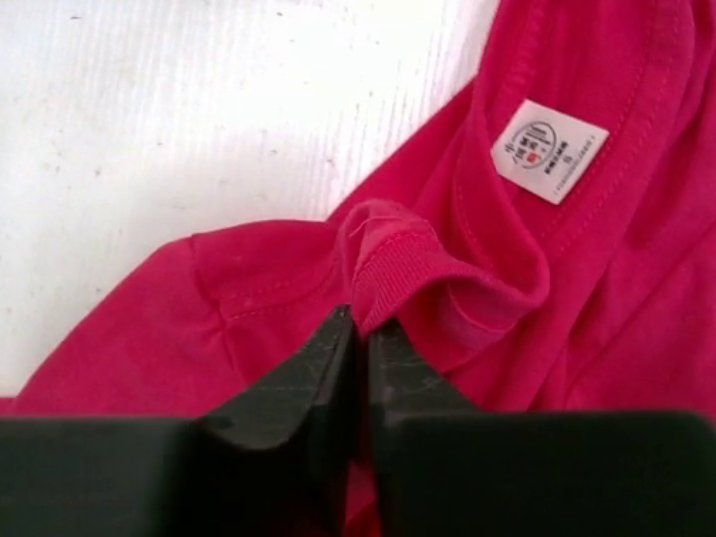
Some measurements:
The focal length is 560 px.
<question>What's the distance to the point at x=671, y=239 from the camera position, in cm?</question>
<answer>16.2cm.</answer>
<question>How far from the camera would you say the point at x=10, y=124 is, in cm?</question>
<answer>22.3cm.</answer>
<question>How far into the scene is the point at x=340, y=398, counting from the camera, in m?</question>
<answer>0.101m.</answer>
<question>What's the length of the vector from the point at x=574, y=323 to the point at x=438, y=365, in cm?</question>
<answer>4.3cm.</answer>
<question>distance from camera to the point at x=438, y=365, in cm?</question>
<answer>15.5cm.</answer>
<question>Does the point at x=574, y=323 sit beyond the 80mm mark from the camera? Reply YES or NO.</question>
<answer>YES.</answer>
